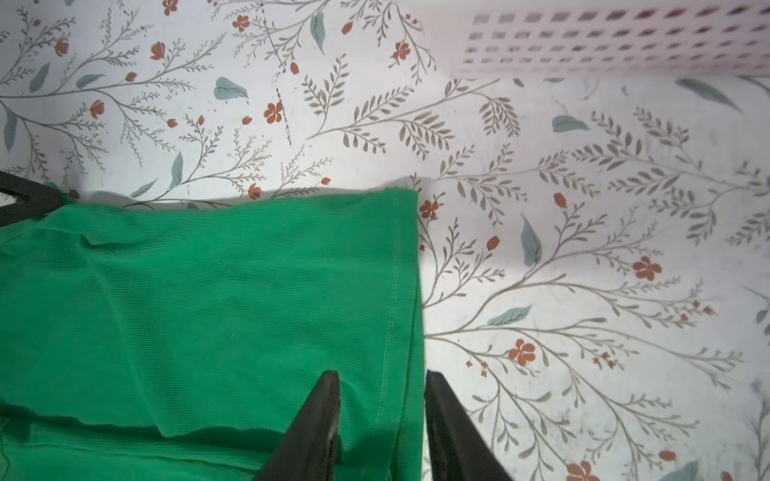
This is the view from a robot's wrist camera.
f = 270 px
From the end effector fingertips to the side hem near (392, 334) it is 9.3 cm.
